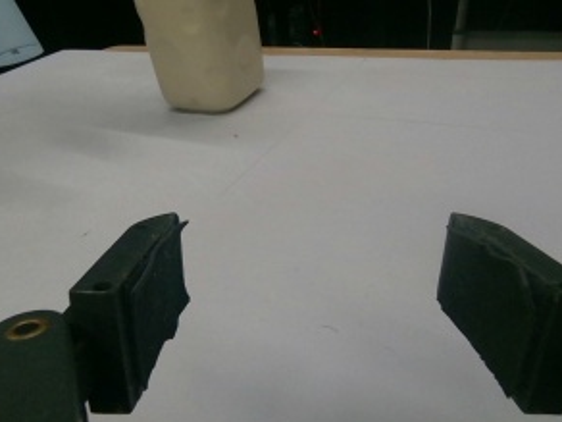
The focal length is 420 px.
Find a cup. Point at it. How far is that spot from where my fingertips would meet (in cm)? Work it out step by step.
Where the fingertips would meet: at (311, 263), depth ≈ 11.2 cm
Cup: at (203, 49), depth ≈ 32.8 cm
Ahead = object depth - fingertip depth = 32.8 - 11.2 = 21.6 cm
Right of the fingertips ≈ -6.7 cm
Down from the fingertips ≈ -15.3 cm
Straight-line distance = √(ahead² + right² + down²) = √(21.6² + (-6.7)² + (-15.3)²) = 27.3 cm
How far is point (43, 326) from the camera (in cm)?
6.9
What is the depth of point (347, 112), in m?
0.33
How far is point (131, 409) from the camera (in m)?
0.08
